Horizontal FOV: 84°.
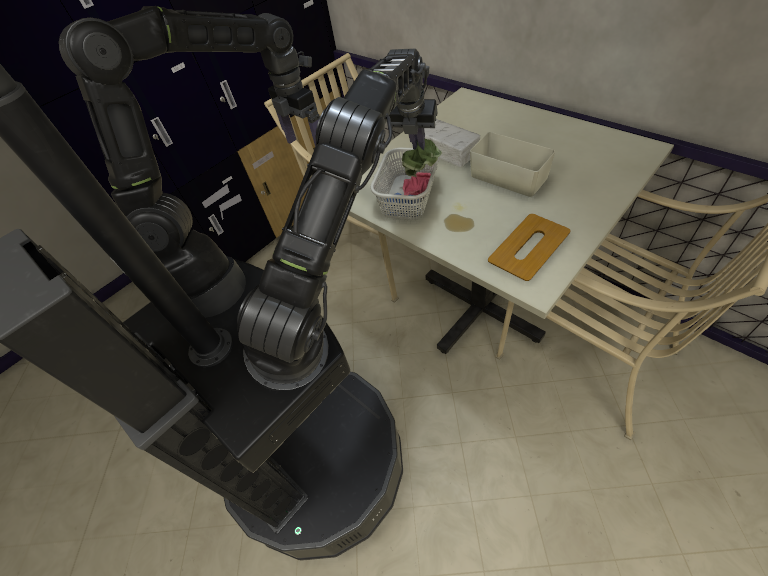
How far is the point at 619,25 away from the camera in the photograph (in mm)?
1254

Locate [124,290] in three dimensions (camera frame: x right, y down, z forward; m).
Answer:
(-1.406, 0.014, 2.302)

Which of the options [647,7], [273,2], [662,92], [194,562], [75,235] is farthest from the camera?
[75,235]

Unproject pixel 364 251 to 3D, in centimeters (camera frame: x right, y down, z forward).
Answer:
(-10.4, -19.4, 225.9)

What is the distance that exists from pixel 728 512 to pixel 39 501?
243.5 centimetres

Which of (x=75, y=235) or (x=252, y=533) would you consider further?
(x=75, y=235)

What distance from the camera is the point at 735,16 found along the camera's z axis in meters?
1.08

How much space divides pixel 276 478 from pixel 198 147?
4.605ft

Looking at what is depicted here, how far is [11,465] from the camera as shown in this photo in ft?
5.73

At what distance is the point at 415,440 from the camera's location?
5.260 feet

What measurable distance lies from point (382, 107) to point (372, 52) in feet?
5.05

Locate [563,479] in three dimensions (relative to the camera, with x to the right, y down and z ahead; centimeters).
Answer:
(61.6, 65.7, 145.8)

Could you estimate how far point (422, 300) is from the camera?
2009mm

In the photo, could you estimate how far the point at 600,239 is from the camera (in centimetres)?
112.6

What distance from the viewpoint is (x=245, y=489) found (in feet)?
3.29

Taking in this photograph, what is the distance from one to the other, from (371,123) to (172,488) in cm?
160.6

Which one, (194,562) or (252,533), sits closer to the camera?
(252,533)

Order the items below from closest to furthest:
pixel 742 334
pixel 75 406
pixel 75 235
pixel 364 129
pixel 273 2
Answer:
pixel 364 129 < pixel 742 334 < pixel 273 2 < pixel 75 406 < pixel 75 235

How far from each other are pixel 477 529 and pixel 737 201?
1.34 m

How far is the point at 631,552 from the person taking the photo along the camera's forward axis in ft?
4.29

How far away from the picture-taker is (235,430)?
0.75 metres

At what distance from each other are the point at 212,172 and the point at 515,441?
66.75 inches

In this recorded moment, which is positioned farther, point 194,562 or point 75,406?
point 75,406
